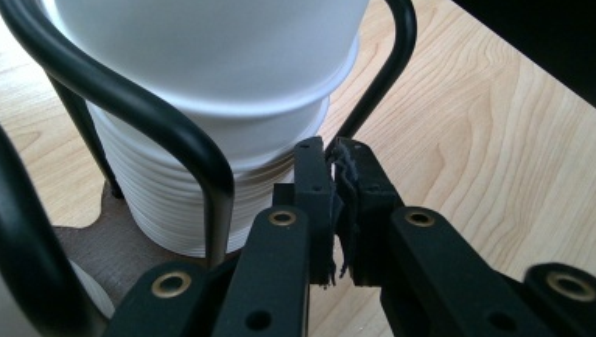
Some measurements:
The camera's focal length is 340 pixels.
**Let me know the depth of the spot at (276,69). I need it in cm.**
Roughly 7.3cm.

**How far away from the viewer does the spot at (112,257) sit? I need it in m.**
The camera is 0.151m from the spot at (112,257).

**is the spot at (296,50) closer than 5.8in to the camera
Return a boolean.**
true

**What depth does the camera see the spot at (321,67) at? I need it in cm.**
It's 8.1cm away.

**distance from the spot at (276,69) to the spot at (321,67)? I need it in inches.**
Close to 0.5in.

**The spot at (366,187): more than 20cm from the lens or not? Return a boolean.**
false

